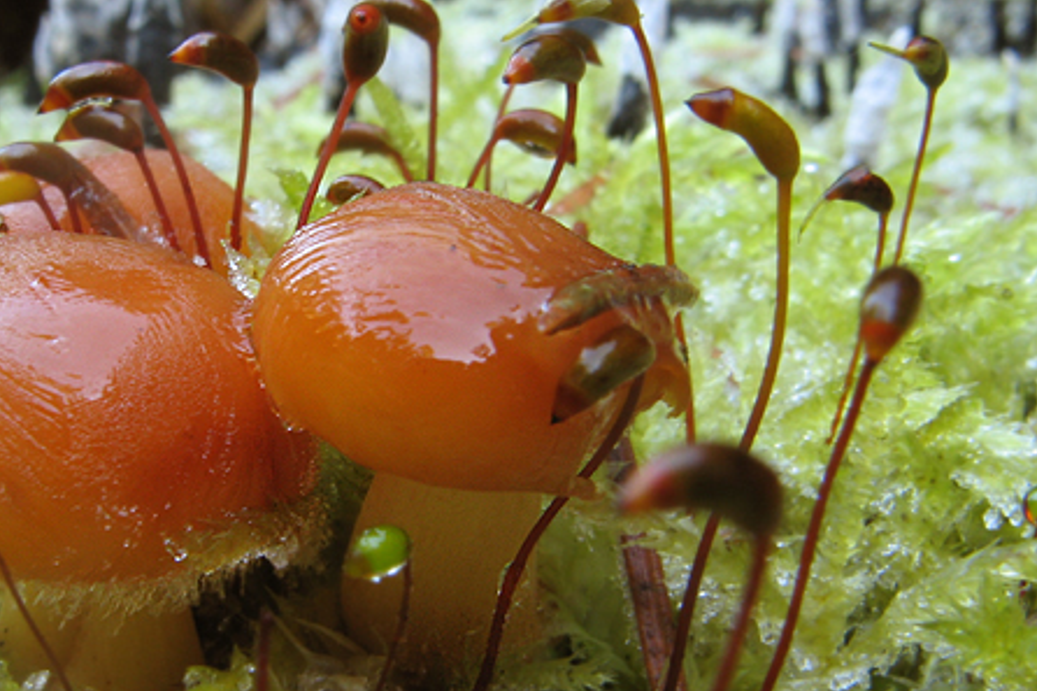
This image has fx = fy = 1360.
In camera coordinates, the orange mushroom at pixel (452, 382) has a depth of 4.9 centimeters.
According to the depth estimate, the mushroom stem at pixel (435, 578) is 6.1 centimeters from the camera.
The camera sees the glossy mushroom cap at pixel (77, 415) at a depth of 5.2 centimeters.
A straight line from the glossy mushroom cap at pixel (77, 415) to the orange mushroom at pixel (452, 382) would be 1.5 centimeters long.
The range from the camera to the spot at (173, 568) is 5.4 centimeters.
